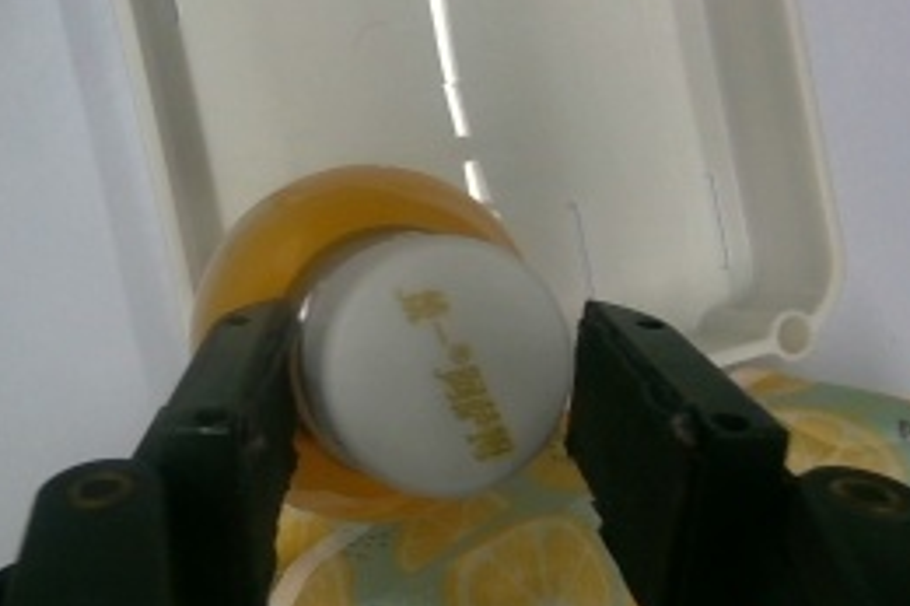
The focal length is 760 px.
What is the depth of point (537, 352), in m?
0.096
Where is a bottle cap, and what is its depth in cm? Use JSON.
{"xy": [435, 338], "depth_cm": 9.4}
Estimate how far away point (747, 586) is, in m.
0.077
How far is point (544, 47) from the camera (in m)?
0.258
